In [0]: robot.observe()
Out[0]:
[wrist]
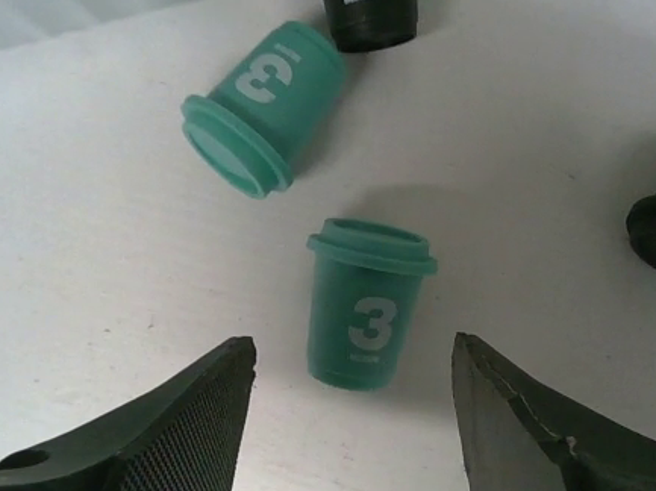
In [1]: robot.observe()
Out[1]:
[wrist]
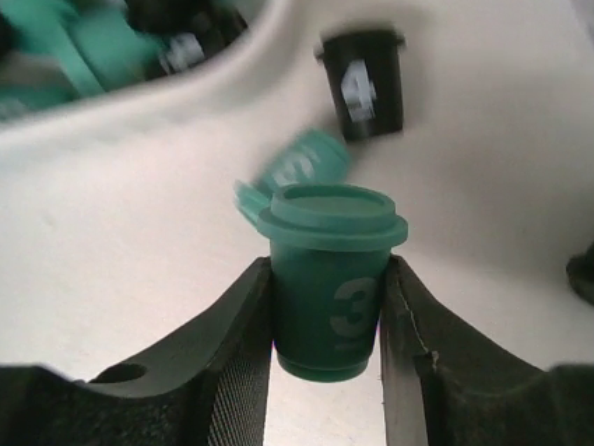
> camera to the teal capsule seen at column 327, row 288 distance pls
About 12.0 cm.
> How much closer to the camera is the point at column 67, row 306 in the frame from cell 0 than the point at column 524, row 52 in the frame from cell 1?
3.5 cm.
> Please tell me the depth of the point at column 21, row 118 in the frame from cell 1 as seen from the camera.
About 22.3 cm.
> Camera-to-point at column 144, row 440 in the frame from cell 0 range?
About 8.3 cm.
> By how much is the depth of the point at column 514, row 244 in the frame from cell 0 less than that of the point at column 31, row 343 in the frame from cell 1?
6.4 cm.
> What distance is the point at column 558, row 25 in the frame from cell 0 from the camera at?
About 18.4 cm.
